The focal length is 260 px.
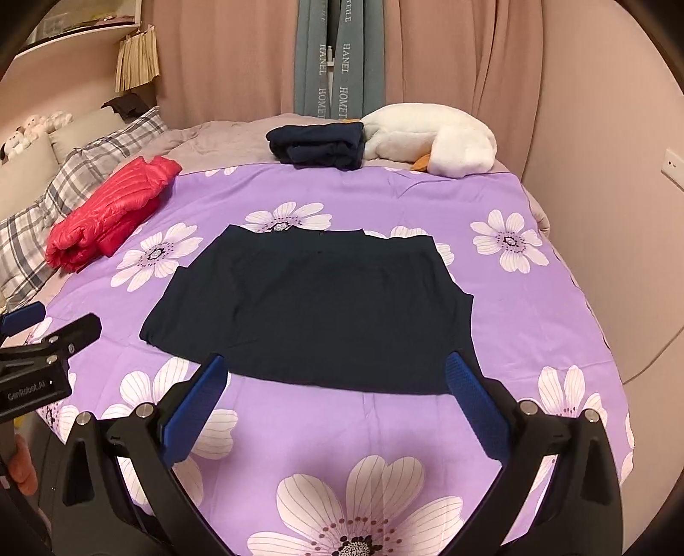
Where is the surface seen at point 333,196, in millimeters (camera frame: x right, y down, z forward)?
(-15, -226, 708)

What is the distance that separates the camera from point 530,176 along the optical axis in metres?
1.152

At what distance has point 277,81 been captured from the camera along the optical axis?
107.8cm

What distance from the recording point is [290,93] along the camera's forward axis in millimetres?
1111

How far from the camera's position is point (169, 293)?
0.405 meters

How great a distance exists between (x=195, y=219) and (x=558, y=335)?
0.912 meters

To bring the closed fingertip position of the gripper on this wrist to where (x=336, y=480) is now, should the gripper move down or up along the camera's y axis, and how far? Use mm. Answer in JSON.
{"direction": "down", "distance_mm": 191}

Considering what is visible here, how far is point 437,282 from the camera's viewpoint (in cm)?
42.2

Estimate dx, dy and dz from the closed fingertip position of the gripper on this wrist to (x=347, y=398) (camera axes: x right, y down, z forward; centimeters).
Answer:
(1.0, 11.7, 18.2)

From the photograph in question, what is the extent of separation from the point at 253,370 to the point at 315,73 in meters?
1.350

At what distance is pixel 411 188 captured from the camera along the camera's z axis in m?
0.699

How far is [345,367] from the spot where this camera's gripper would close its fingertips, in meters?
0.220

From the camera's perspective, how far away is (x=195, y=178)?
0.739 m

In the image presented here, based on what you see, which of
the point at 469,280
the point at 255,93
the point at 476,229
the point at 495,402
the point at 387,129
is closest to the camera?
the point at 495,402

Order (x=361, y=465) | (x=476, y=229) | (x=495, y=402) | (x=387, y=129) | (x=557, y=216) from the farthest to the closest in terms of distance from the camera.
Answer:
(x=557, y=216), (x=387, y=129), (x=476, y=229), (x=361, y=465), (x=495, y=402)

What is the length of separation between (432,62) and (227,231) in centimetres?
126.0

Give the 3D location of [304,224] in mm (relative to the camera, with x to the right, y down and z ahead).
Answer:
(-82, -128, 617)

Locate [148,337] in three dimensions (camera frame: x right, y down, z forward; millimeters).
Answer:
(-314, 97, 343)

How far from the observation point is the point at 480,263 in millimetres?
510

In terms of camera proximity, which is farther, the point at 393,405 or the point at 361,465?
the point at 393,405

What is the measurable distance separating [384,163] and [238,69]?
1063mm

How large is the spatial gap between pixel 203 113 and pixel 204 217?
3.571 feet

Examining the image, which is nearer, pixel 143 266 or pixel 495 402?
pixel 495 402

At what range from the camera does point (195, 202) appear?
0.704 metres

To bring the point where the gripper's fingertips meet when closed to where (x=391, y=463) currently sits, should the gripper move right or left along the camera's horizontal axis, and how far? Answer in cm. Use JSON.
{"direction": "right", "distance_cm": 6.0}

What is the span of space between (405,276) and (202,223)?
54.4cm
